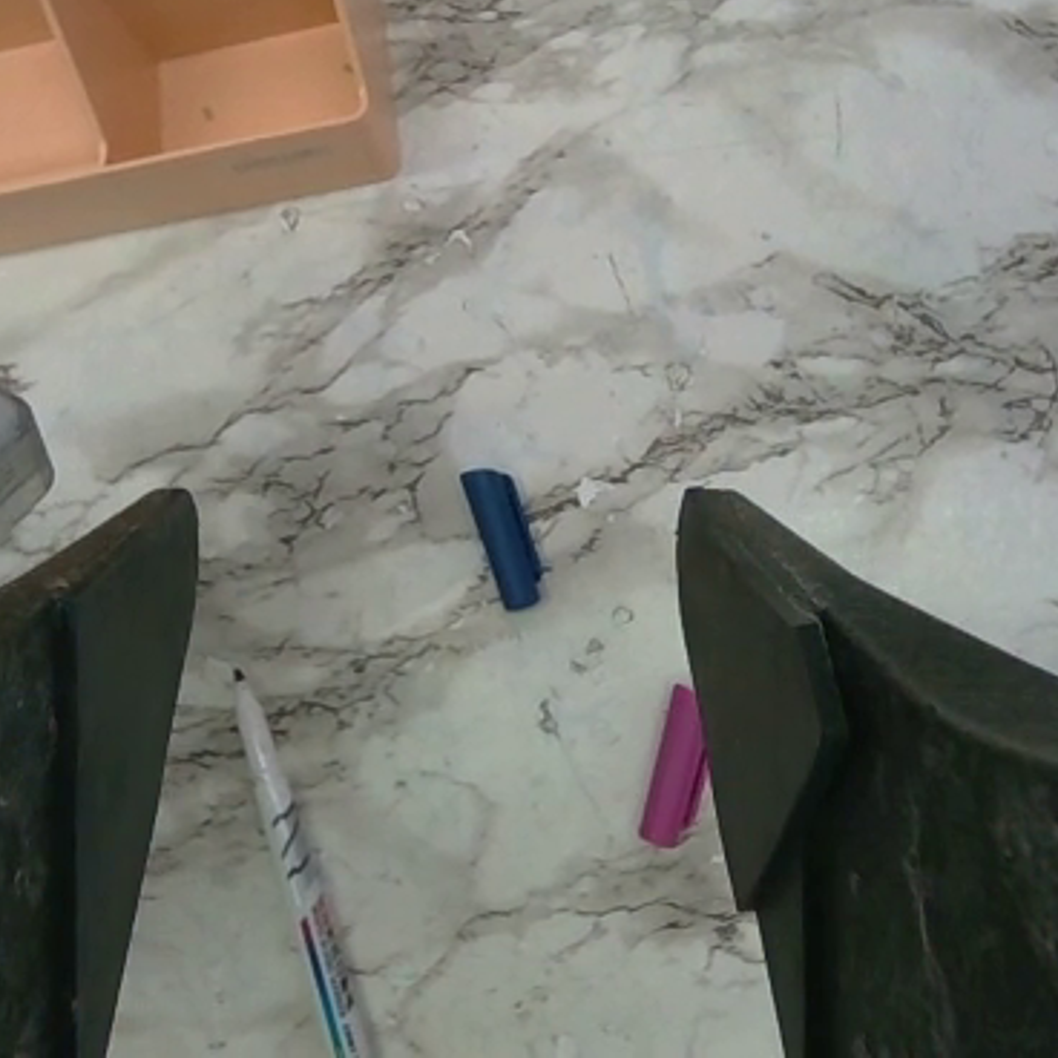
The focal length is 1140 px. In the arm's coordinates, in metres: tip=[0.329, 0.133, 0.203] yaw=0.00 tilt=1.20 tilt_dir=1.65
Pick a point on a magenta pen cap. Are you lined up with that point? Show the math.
Magenta pen cap: pixel (677, 783)
Spot straight below the gripper: (584, 633)
Error right in the picture: about 0.024 m
Error up in the picture: about -0.040 m
Picture right, in the arm's axes = (cos(yaw), sin(yaw)) = (cos(0.00), sin(0.00)) = (1.000, 0.000)
Picture up, in the arm's axes = (-sin(yaw), cos(yaw)) = (0.000, 1.000)
Move = error right * picture right + error up * picture up = 0.024 * (1.000, 0.000) + (-0.040) * (0.000, 1.000) = (0.024, -0.040) m
Goal = tip + move = (0.329, 0.133) + (0.024, -0.040) = (0.353, 0.093) m
Distance to move = sqrt(0.024^2 + (-0.040)^2) = 0.047 m
Lined up (within 0.02 m)? 0.047 >= 0.02, so no
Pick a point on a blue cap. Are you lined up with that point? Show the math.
Blue cap: pixel (493, 495)
Spot straight below the gripper: (584, 633)
Error right in the picture: about -0.024 m
Error up in the picture: about 0.039 m
Picture right, in the arm's axes = (cos(yaw), sin(yaw)) = (cos(0.00), sin(0.00)) = (1.000, 0.000)
Picture up, in the arm's axes = (-sin(yaw), cos(yaw)) = (0.000, 1.000)
Move = error right * picture right + error up * picture up = -0.024 * (1.000, 0.000) + 0.039 * (0.000, 1.000) = (-0.024, 0.039) m
Goal = tip + move = (0.329, 0.133) + (-0.024, 0.039) = (0.305, 0.172) m
Distance to move = sqrt((-0.024)^2 + 0.039^2) = 0.046 m
Lined up (within 0.02 m)? 0.046 >= 0.02, so no
